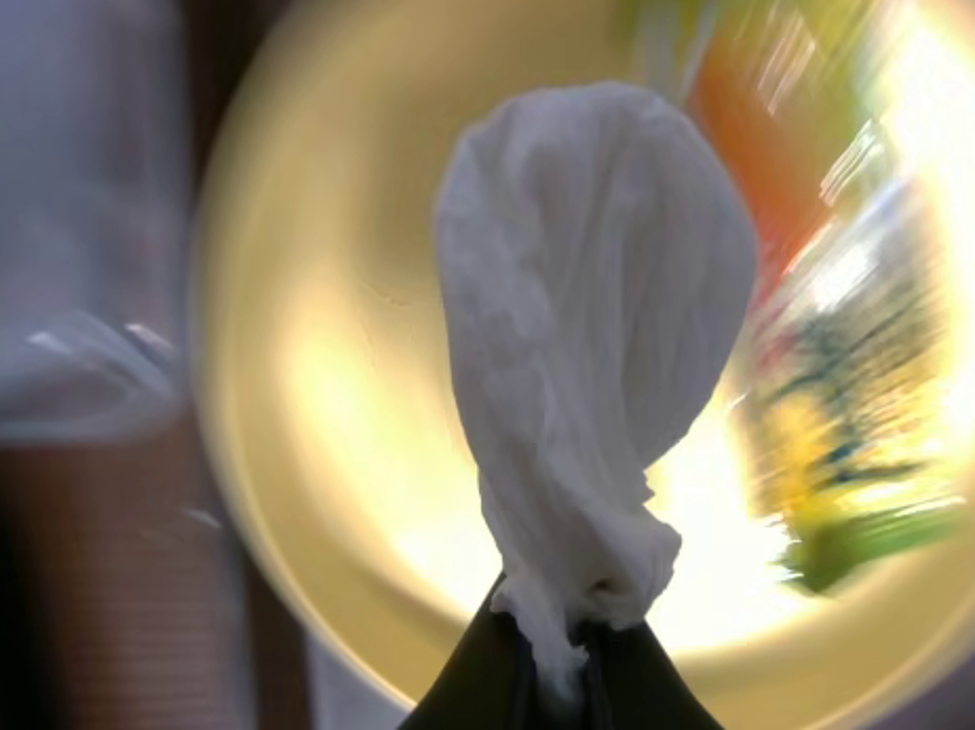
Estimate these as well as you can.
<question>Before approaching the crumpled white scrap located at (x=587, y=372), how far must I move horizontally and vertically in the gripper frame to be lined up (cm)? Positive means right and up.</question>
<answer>(0.6, 3.1)</answer>
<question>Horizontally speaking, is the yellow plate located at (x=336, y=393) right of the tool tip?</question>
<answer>nope</answer>
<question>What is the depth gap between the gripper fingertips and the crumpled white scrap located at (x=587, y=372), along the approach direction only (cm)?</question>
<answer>0.8</answer>
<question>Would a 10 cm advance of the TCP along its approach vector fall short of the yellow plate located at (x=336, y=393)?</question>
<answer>nope</answer>
